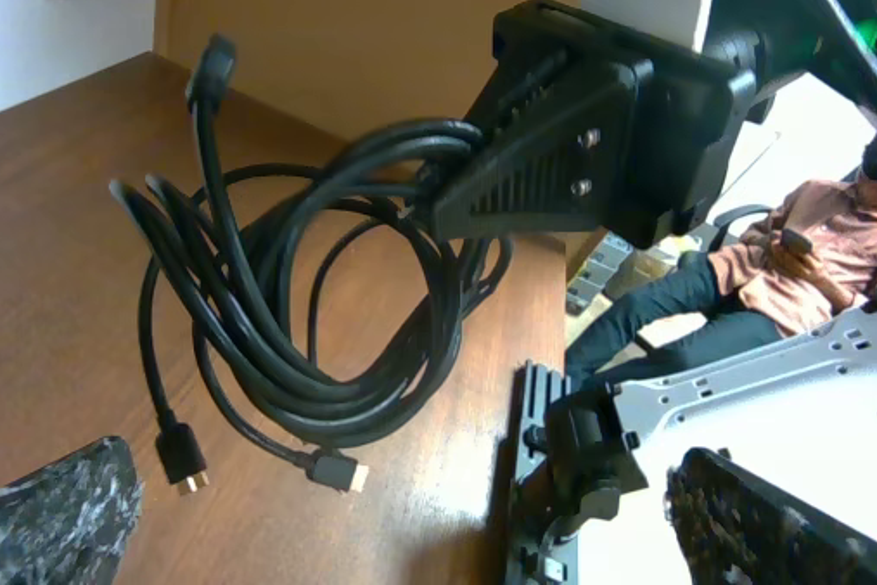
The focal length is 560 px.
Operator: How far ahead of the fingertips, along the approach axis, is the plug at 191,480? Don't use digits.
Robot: Four inches.
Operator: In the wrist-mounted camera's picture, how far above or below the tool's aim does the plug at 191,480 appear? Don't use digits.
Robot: Down by four inches.
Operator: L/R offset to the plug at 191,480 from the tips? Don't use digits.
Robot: Left by four inches.
